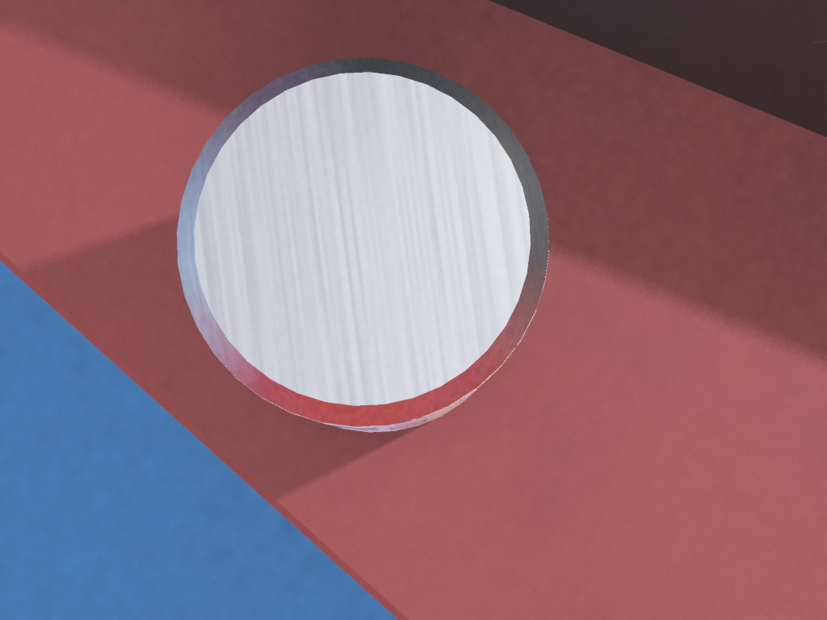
**Question:** How far is it from the can @ (363, 243) over to the spot at (372, 244)?
**Answer:** 0.002 metres

**Question:** what is distance of the spot at (690, 43) to the camera
**Answer:** 0.387 metres

**Question:** In this image, which is closer: the spot at (301, 245) or the spot at (340, 51)?
**Answer:** The spot at (301, 245)

**Question:** Say the depth of the spot at (14, 250).
**Answer:** 0.414 metres

**Question:** Do you think the spot at (779, 83) or the spot at (539, 253) is closer to the camera?
**Answer:** The spot at (539, 253)

**Question:** Quick sanity check: the can @ (363, 243) more than 0.5 metres out from the camera? Answer yes or no.
**Answer:** No

**Question:** Estimate how far the spot at (14, 250) lies from the spot at (301, 245) in the physical scene.
**Answer:** 0.140 metres

**Question:** What distance is the spot at (372, 244) from the camera at?
**Answer:** 0.303 metres

